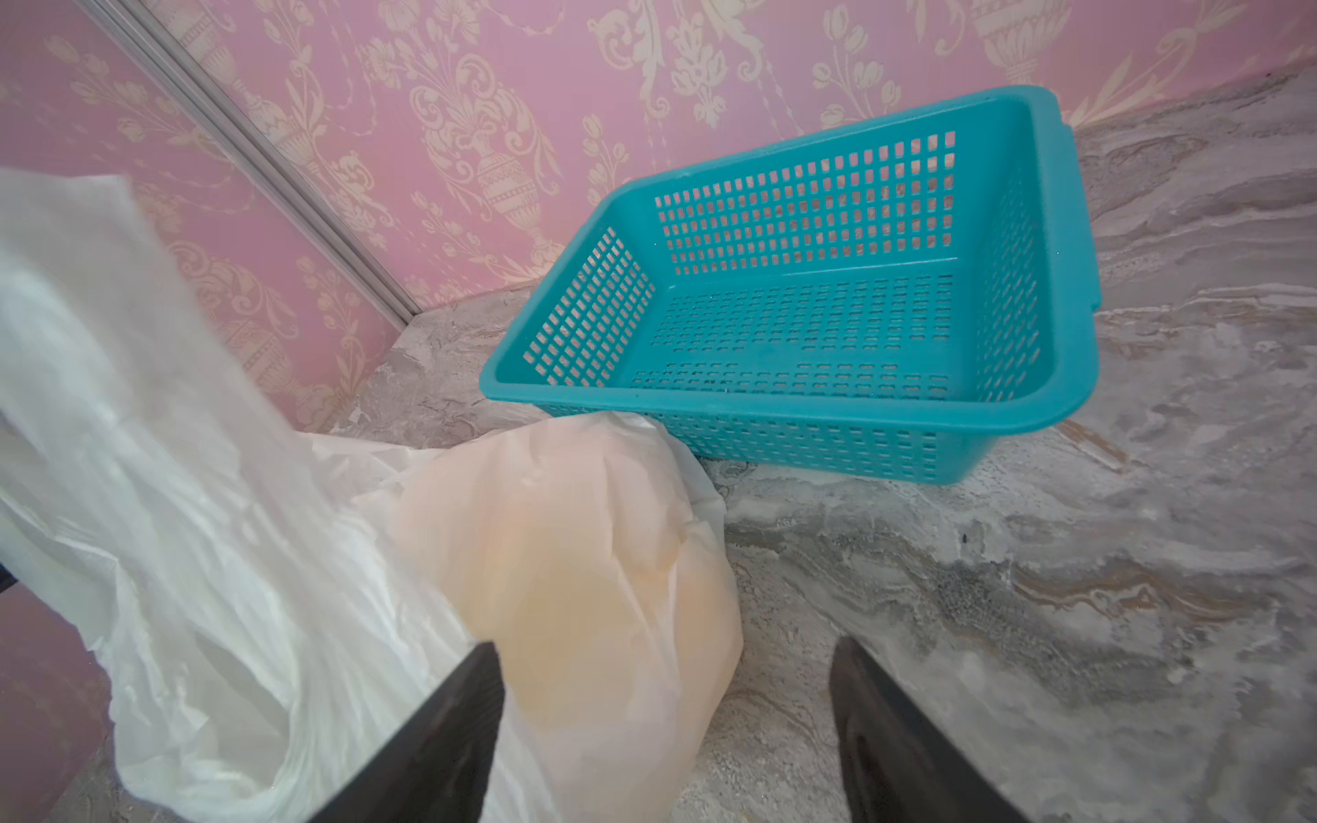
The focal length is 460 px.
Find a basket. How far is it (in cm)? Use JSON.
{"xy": [834, 298], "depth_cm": 40.9}
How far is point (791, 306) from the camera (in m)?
0.42
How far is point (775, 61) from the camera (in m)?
0.46
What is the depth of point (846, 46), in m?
0.44
